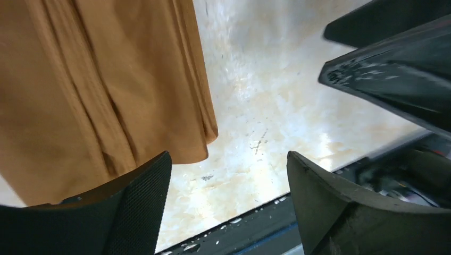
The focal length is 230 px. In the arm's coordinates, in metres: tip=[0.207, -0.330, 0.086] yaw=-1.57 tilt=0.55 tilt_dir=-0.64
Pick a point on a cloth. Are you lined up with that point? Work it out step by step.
Cloth: at (105, 98)
Where the gripper would land: (204, 120)
Error right in the picture ≈ -0.075 m
Error up in the picture ≈ 0.026 m
Picture right, in the arm's axes = (cos(yaw), sin(yaw)) = (cos(-1.57), sin(-1.57)) = (0.001, -1.000)
Picture up, in the arm's axes = (-sin(yaw), cos(yaw)) = (1.000, 0.001)
Move = error right * picture right + error up * picture up = -0.075 * (0.001, -1.000) + 0.026 * (1.000, 0.001) = (0.026, 0.075) m
Goal = tip + move = (0.207, -0.330) + (0.026, 0.075) = (0.233, -0.255) m
Distance to move = sqrt(0.026^2 + 0.075^2) = 0.079 m
Lined up (within 0.02 m)? 0.079 >= 0.02, so no
